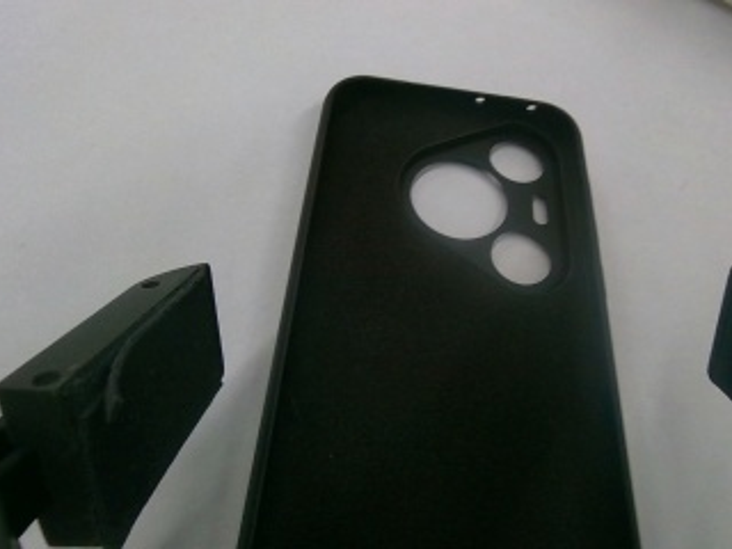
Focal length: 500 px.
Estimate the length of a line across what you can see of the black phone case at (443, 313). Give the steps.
True size ≈ 8.3 cm
Opposite edges: (284, 313), (605, 313)
Apparent size = 605 - 284 = 321 px
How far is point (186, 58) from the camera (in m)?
0.159
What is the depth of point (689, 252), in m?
0.151
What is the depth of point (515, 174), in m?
0.155
